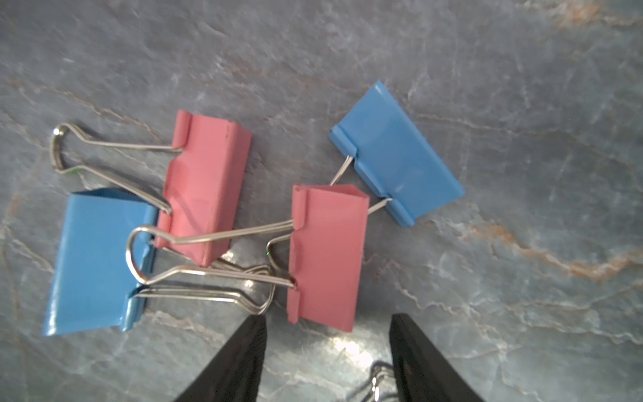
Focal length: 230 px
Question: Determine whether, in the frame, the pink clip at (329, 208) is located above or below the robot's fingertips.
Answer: In the frame, the pink clip at (329, 208) is above the robot's fingertips.

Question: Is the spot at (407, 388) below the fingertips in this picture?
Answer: Yes.

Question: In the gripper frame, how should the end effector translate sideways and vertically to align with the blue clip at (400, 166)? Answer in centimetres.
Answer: Shift 3.1 centimetres to the right and 5.8 centimetres up.

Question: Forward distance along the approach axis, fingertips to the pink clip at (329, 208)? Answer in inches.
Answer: Roughly 0.3 inches.

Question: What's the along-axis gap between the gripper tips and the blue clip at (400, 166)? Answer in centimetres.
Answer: 2.4 centimetres from the fingertips.

